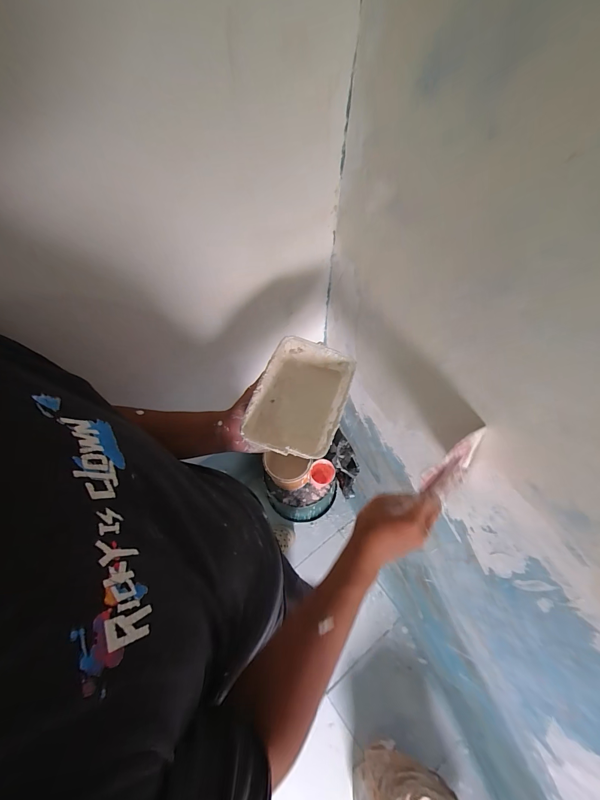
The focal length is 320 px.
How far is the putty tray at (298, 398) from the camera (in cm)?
47.4
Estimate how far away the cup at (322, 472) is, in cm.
109.9
